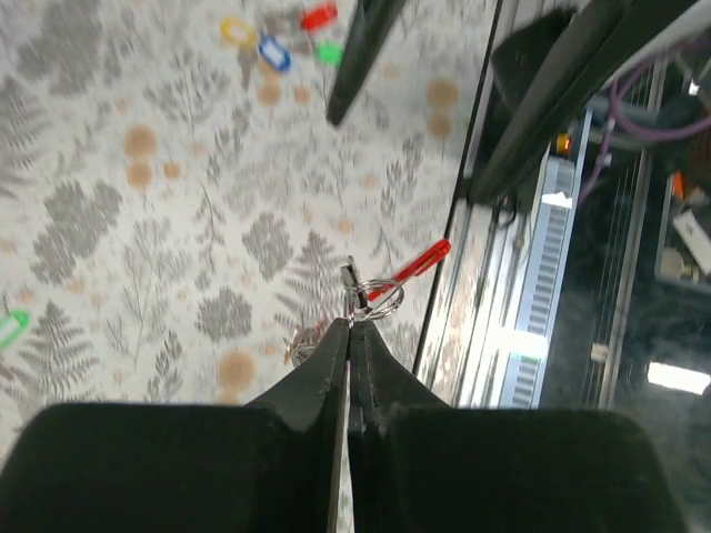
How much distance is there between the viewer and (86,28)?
52.6cm

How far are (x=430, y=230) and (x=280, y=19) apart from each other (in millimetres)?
318

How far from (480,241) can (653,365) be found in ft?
0.735

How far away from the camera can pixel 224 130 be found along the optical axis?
0.501 metres

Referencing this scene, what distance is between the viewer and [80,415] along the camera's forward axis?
3.3 cm

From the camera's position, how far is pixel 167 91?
20.10 inches

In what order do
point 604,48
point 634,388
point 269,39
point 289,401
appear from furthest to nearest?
point 269,39
point 634,388
point 604,48
point 289,401

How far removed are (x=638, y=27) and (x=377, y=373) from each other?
98 mm

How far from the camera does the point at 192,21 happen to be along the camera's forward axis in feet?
1.720

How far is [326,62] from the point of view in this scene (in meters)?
0.512

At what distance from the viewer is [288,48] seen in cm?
51.5

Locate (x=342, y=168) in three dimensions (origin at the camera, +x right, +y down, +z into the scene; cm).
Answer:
(-1.8, -11.8, 49.1)

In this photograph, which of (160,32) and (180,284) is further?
(160,32)

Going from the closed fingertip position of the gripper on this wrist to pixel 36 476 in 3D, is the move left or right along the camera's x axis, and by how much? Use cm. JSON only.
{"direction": "left", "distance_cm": 1.9}

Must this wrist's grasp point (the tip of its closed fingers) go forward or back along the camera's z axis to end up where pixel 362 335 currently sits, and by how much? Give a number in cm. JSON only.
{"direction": "back", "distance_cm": 2.9}

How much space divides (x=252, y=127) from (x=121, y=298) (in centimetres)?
24.3

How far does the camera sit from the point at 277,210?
1.592 feet

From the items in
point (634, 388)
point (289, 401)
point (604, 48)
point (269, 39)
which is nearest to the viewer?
point (289, 401)

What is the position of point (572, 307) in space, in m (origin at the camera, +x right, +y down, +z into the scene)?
(0.231, 0.037, 0.462)

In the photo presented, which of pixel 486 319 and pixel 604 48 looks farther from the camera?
pixel 486 319

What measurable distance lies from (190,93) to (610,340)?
1.806ft

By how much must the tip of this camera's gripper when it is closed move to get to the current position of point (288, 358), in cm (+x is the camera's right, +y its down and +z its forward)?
(-7.0, 7.2, 30.6)

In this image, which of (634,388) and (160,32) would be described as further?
(160,32)

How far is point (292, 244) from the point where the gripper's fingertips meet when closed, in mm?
340

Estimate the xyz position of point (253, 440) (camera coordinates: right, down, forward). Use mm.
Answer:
(-8, 12, 32)

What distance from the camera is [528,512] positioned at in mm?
29

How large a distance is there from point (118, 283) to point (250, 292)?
149 millimetres
